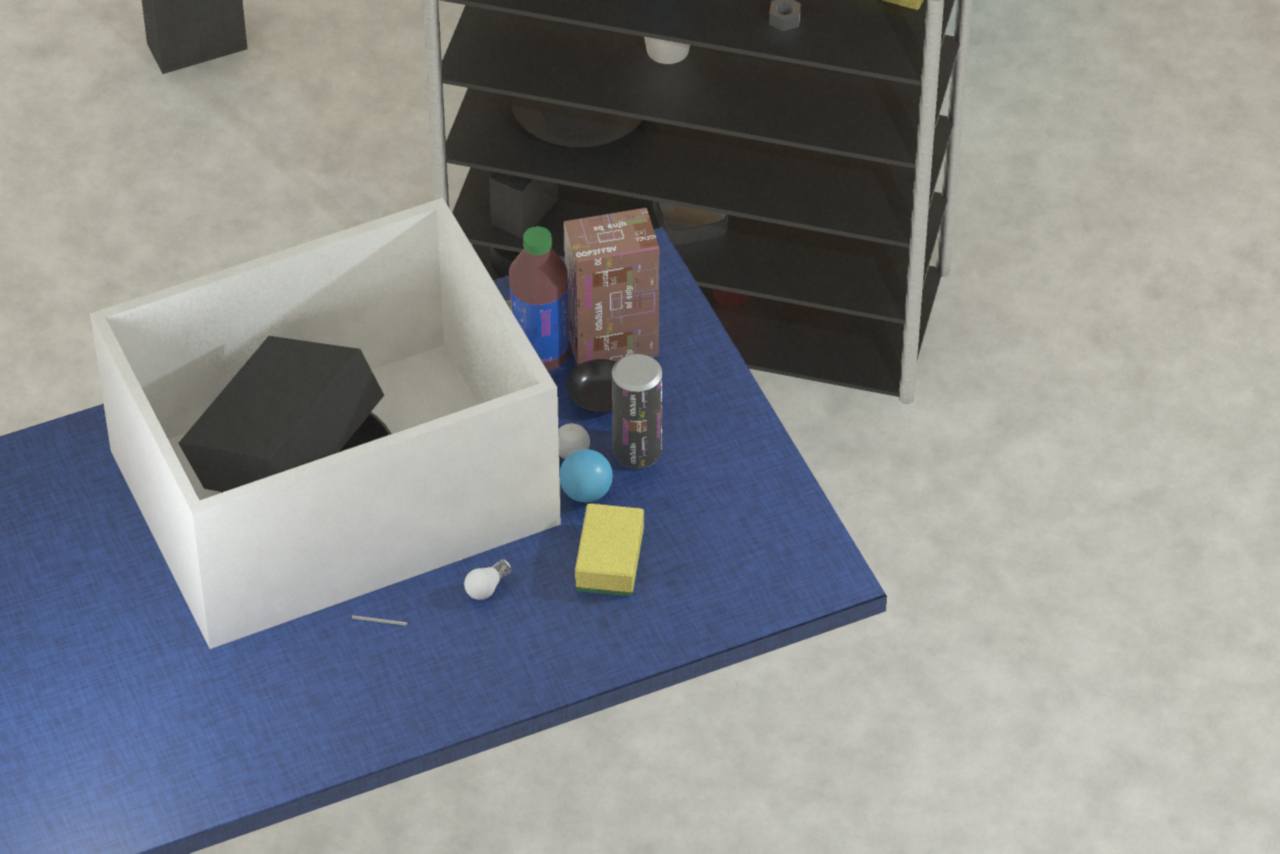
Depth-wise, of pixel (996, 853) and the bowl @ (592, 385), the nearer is the bowl @ (592, 385).
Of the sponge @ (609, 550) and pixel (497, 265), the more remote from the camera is pixel (497, 265).
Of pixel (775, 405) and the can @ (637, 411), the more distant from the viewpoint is pixel (775, 405).
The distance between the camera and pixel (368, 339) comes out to 14.6ft.
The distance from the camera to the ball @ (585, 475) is 14.2ft.
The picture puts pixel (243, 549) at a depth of 13.6ft.
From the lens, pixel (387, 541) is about 13.9ft away.
